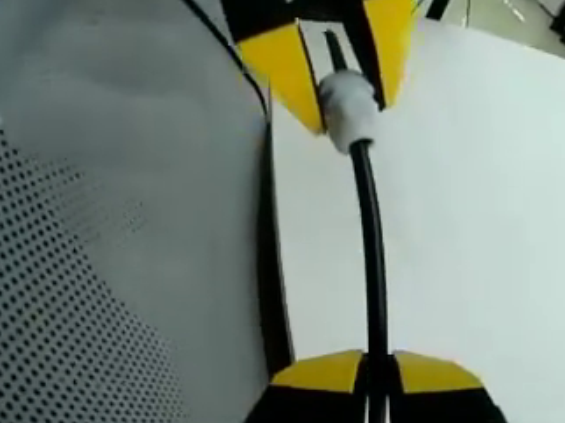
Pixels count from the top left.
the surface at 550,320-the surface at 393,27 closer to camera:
surface at 393,27
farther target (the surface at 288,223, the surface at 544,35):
surface at 544,35
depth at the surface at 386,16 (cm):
10.9
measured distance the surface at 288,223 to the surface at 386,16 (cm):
21.3
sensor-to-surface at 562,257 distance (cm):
31.4
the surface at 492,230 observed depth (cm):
32.4
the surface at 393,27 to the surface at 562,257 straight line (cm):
35.1
